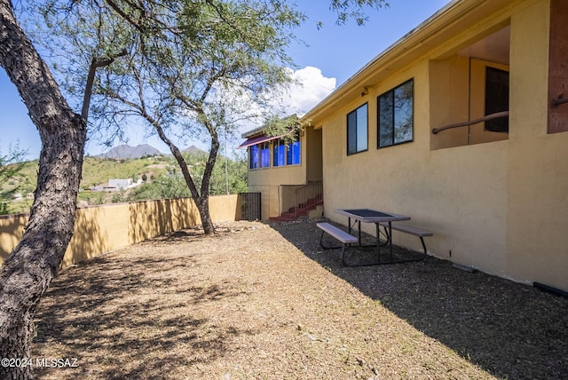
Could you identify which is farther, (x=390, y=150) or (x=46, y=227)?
(x=390, y=150)

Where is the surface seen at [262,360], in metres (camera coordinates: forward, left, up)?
(2.67, 0.19, -1.47)

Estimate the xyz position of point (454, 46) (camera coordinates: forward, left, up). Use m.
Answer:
(5.36, -2.95, 2.47)

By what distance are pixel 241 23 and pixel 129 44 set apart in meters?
2.22

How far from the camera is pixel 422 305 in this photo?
3719mm

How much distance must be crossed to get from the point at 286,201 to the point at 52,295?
1090 cm

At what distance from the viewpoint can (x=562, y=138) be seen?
3.71 meters

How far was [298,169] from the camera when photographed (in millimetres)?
14523

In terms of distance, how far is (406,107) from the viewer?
6.79 metres

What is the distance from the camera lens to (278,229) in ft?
34.4

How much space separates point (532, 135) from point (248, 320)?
14.1 feet

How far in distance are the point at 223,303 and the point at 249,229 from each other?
7.25 metres

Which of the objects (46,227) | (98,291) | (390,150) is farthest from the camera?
(390,150)

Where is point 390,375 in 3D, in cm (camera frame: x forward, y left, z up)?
(242, -83, -144)

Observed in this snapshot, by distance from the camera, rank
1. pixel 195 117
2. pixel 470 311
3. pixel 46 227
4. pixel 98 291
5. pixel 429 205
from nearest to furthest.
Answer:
pixel 46 227 → pixel 470 311 → pixel 98 291 → pixel 429 205 → pixel 195 117

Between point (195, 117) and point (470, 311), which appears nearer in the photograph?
point (470, 311)

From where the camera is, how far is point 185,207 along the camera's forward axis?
12.8m

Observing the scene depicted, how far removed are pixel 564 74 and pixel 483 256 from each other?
2712 millimetres

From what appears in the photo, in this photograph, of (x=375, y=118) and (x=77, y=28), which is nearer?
(x=77, y=28)

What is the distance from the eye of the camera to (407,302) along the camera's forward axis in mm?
3850

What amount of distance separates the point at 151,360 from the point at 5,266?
1.39 meters

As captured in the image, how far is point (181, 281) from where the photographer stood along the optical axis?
17.0 feet

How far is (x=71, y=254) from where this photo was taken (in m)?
6.86
